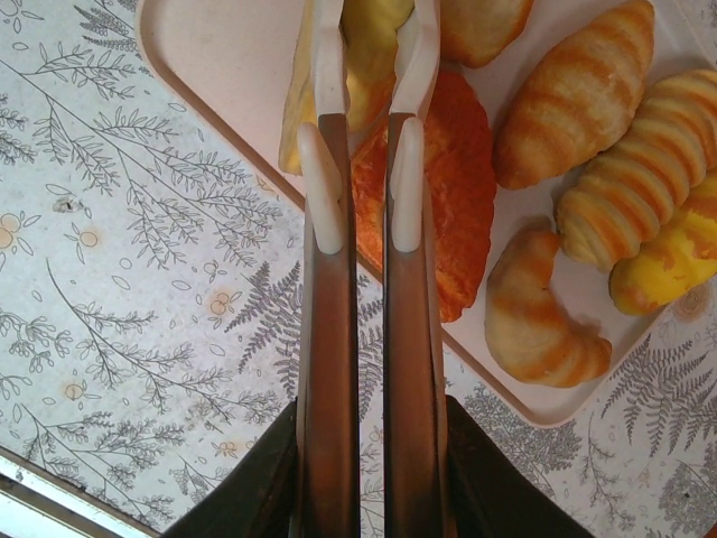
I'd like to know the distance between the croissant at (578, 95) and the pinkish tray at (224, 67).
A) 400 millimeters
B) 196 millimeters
B) 196 millimeters
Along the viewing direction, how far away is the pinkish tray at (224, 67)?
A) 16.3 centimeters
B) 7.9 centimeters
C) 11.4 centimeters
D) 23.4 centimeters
D) 23.4 centimeters
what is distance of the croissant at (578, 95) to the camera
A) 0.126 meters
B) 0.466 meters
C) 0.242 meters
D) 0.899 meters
C) 0.242 meters
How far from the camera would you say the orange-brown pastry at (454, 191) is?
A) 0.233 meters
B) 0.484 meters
A) 0.233 meters
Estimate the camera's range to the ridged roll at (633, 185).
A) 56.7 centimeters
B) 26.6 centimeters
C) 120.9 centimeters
B) 26.6 centimeters
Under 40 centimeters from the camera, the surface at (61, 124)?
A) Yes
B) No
A) Yes
